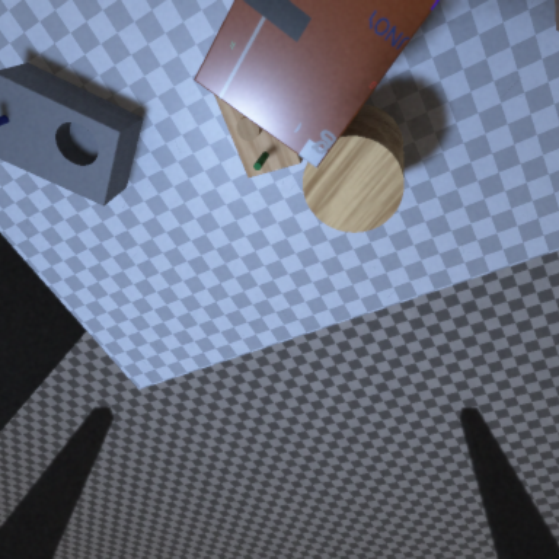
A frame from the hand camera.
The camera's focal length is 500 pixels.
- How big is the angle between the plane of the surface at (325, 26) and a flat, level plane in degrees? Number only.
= 0
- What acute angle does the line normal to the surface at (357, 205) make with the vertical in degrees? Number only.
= 0
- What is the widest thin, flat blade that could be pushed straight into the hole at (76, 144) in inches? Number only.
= 1.2
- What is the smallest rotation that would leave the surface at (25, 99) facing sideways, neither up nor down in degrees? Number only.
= 90
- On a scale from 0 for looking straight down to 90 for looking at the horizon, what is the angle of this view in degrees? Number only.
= 34
